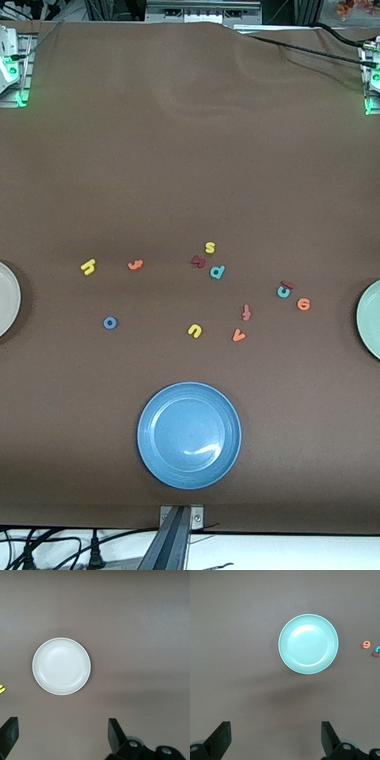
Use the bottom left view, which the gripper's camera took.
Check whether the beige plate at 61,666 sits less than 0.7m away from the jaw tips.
Yep.
